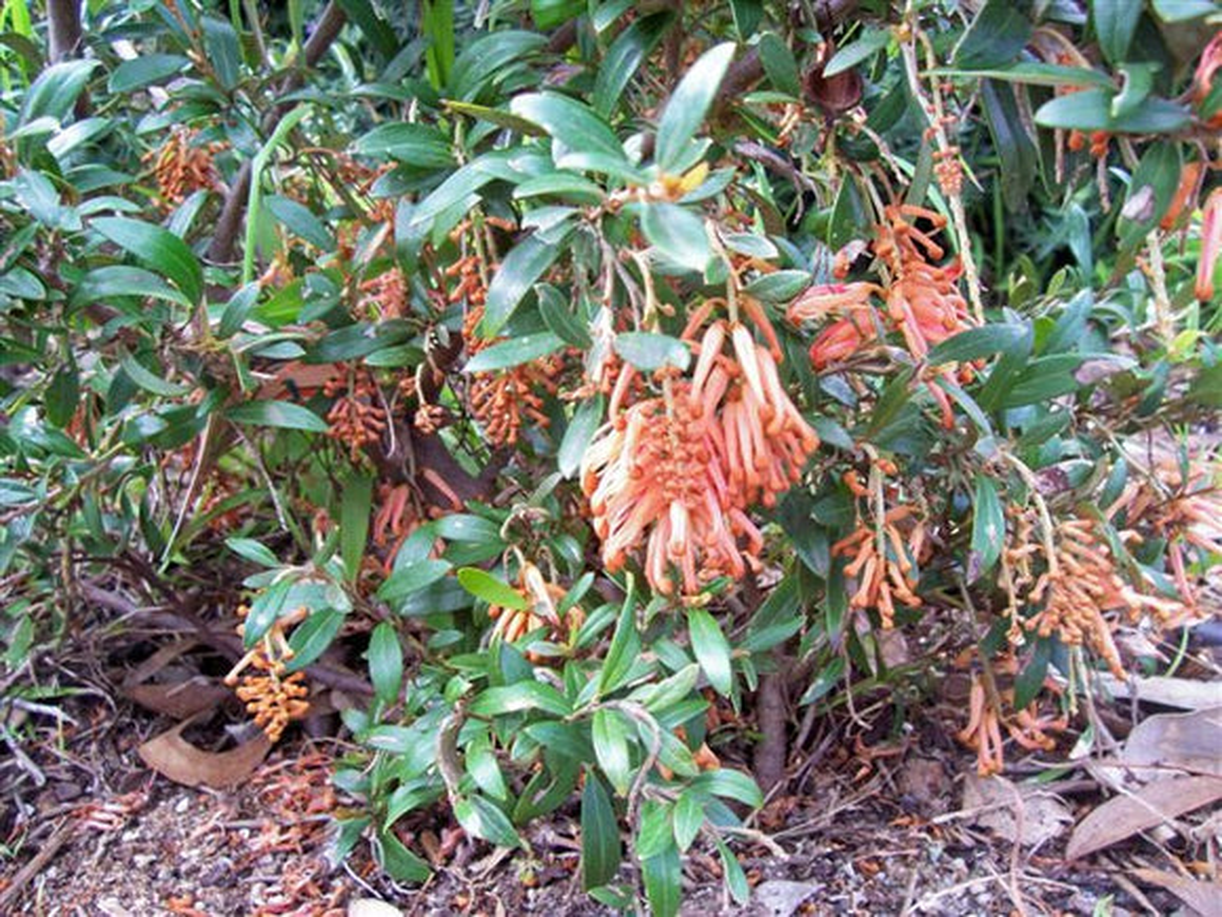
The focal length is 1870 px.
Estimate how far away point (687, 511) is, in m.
0.581
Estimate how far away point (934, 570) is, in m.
0.802
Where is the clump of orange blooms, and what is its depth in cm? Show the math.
Position in the image: (698, 456)
Opposite edges: (645, 574), (761, 308)
Size in pixels = √((761 − 645)² + (574 − 308)²) = 290 px
Physical size ≈ 9.0 cm
Distance = focal length × physical size ÷ size in pixels = 1870 × 9.0 ÷ 290 = 58.0 cm
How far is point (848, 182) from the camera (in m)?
0.682
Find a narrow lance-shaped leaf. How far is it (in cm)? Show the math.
Position in the image: (690, 104)
Opposite edges: (658, 165), (727, 43)
Size in pixels = √((727 − 658)² + (165 − 43)²) = 140 px
Physical size ≈ 3.9 cm
Distance = focal length × physical size ÷ size in pixels = 1870 × 3.9 ÷ 140 = 52.1 cm
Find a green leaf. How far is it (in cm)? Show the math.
Position in the image: (1033, 74)
Opposite edges: (930, 70), (1111, 81)
Size in pixels = √((1111 − 930)² + (81 − 70)²) = 181 px
Physical size ≈ 5.3 cm
Distance = focal length × physical size ÷ size in pixels = 1870 × 5.3 ÷ 181 = 54.8 cm
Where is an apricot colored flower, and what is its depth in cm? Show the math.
Position in the image: (1210, 245)
Opposite edges: (1204, 300), (1216, 188)
Size in pixels = √((1216 − 1204)² + (300 − 188)²) = 113 px
Physical size ≈ 3.4 cm
Distance = focal length × physical size ÷ size in pixels = 1870 × 3.4 ÷ 113 = 56.3 cm
